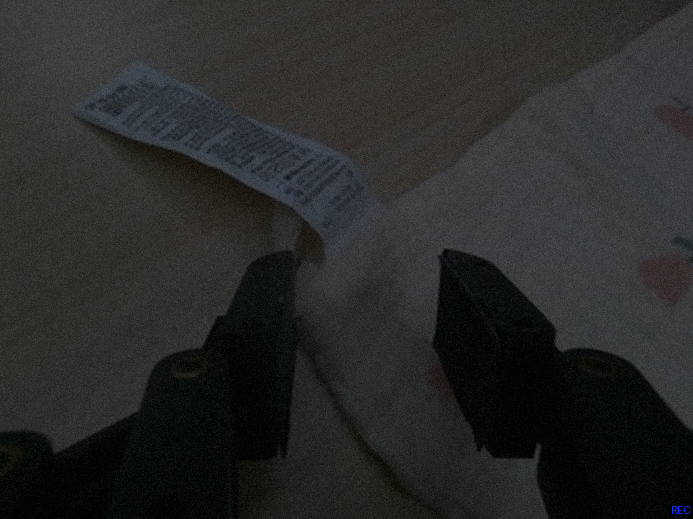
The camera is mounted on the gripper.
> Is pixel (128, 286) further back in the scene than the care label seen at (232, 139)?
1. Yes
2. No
2. No
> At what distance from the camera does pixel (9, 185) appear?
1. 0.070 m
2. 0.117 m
2. 0.117 m
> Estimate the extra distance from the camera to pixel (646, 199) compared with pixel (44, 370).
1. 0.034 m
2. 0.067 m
2. 0.067 m
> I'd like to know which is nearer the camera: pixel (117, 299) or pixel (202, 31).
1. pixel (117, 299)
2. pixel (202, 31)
1. pixel (117, 299)
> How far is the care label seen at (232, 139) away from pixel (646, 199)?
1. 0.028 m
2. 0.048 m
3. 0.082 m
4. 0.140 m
4. 0.140 m
